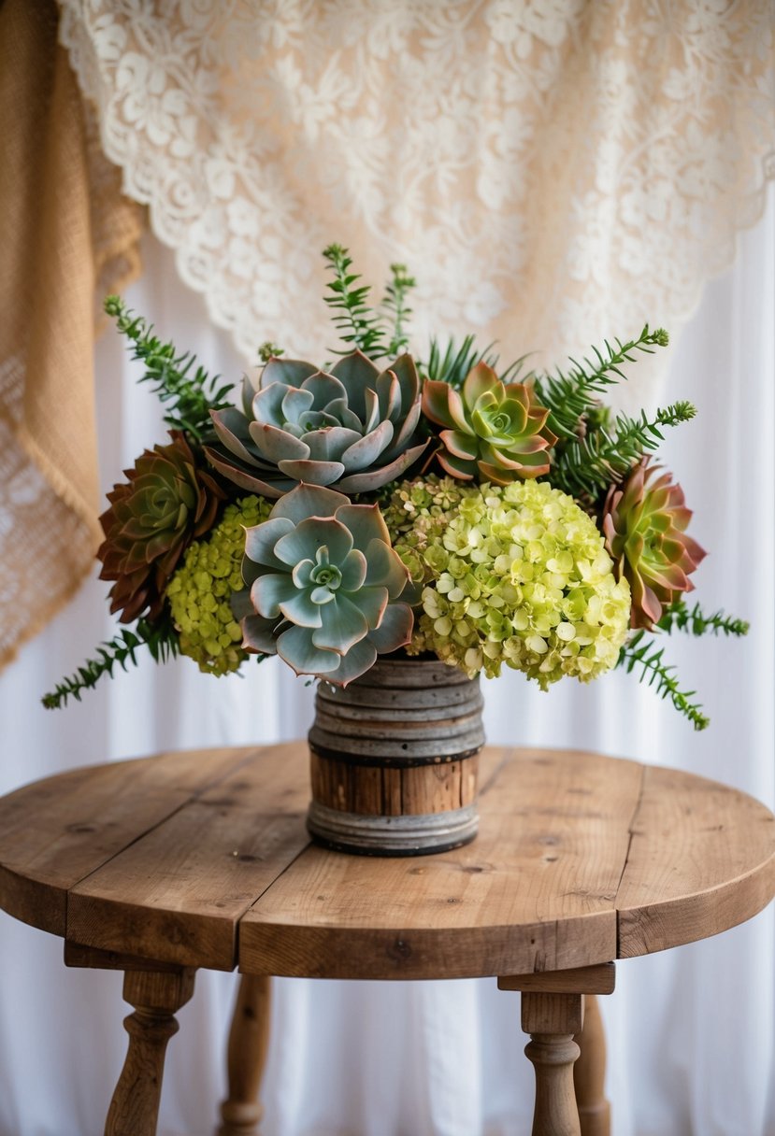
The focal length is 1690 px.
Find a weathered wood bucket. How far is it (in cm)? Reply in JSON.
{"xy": [395, 759], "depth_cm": 119.8}
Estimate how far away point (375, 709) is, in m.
1.198
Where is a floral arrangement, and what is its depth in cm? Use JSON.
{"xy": [401, 513], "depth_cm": 114.9}
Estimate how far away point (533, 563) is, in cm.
109.4
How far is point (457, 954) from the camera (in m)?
1.064
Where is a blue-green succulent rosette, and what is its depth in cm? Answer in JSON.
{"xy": [322, 426], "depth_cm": 113.4}
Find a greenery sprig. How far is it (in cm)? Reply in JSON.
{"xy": [172, 374], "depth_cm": 122.8}
